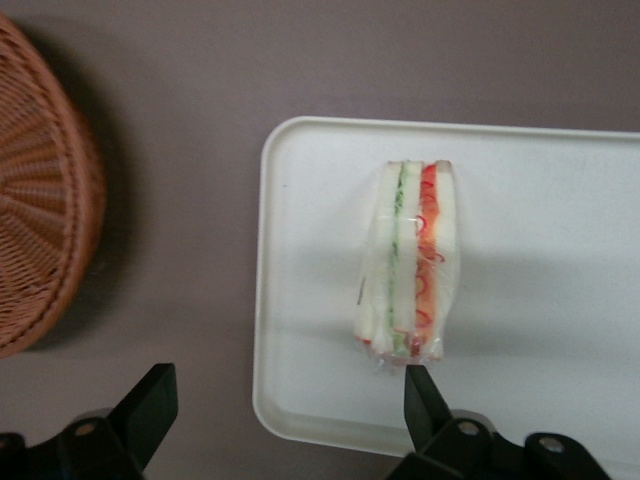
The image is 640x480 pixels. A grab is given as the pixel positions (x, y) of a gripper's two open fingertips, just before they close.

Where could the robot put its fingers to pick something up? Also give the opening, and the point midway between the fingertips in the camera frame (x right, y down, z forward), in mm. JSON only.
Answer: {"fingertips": [[350, 248], [468, 262]], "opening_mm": 75, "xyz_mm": [55, 6, 248]}

